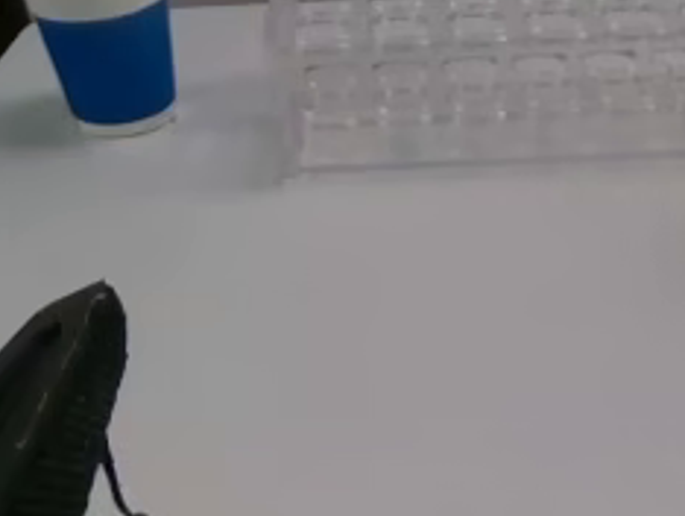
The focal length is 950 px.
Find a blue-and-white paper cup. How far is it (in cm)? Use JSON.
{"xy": [103, 10], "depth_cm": 47.0}
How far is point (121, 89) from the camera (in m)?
0.50
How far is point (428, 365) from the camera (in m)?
0.37
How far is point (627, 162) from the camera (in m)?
0.47
